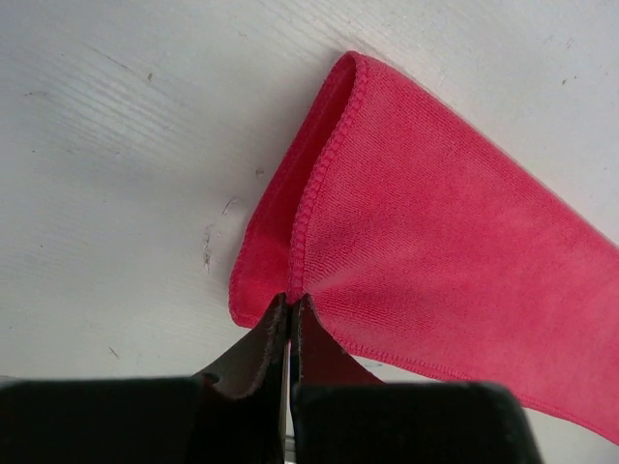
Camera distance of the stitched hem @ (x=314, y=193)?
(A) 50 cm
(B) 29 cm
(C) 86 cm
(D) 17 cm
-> D
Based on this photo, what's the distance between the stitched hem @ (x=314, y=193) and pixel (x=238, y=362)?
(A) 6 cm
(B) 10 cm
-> B
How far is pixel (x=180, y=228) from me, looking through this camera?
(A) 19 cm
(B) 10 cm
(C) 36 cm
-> A
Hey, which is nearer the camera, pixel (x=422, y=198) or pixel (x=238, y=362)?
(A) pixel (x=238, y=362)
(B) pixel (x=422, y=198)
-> A
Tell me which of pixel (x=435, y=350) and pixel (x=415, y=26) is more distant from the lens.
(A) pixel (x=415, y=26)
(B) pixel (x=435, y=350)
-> B
